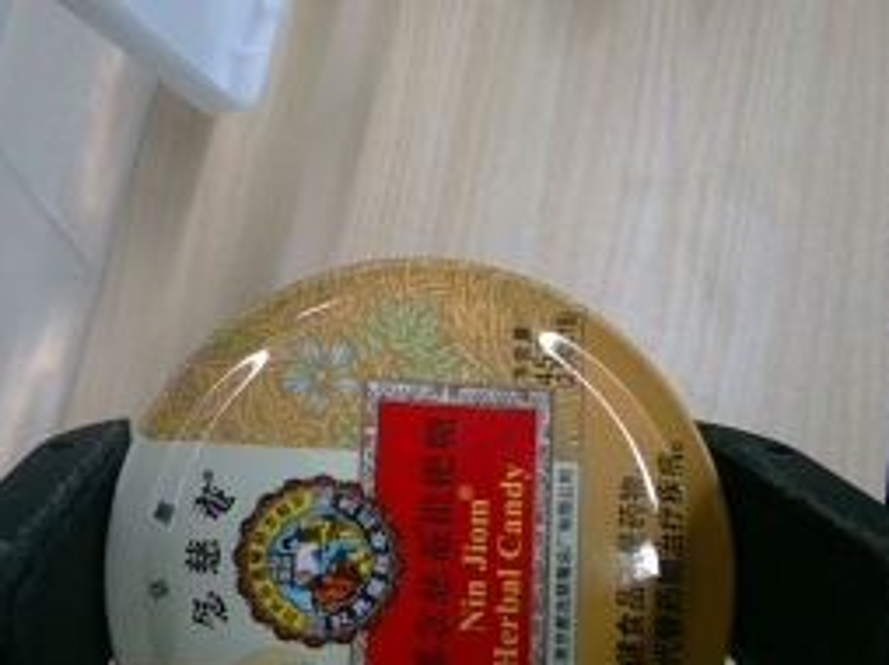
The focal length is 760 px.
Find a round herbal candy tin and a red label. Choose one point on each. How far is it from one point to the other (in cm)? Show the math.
Round herbal candy tin: at (418, 540), depth ≈ 8.2 cm
Red label: at (456, 453), depth ≈ 8.3 cm
Offset in the image plane ≈ 1.0 cm
Depth offset = 8.3 - 8.2 = 0.1 cm
Straight-line distance = sqrt(offset in the image plane^2 + depth offset^2) = sqrt(1.0^2 + 0.1^2) = 1.0 cm
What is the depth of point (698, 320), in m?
0.211
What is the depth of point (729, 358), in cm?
21.0
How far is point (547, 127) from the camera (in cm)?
21.9
